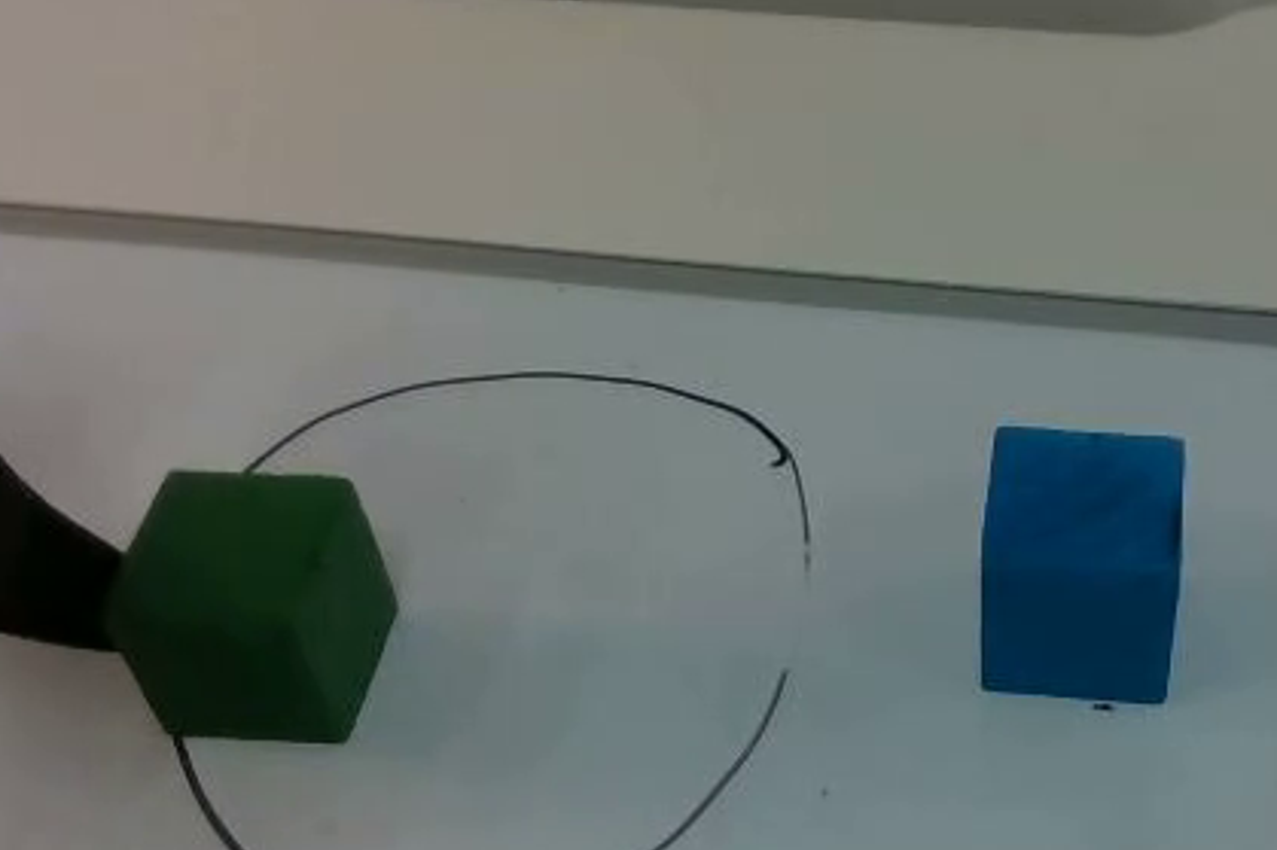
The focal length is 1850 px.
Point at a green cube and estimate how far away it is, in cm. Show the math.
Pixel: (248, 616)
Edge pixels: (111, 602), (394, 612)
Apparent size = √((394 - 111)² + (612 - 602)²) = 283 px
Physical size ≈ 7.2 cm
Distance from the camera = focal length × physical size / apparent size = 1850 × 7.2 / 283 = 47.1 cm
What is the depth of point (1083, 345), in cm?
57.5
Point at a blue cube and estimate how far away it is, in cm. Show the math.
Pixel: (1083, 504)
Edge pixels: (1072, 695), (1089, 434)
Apparent size = √((1089 - 1072)² + (695 - 434)²) = 262 px
Physical size ≈ 6.7 cm
Distance from the camera = focal length × physical size / apparent size = 1850 × 6.7 / 262 = 47.3 cm
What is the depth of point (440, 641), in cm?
50.5
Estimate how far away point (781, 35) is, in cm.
71.1
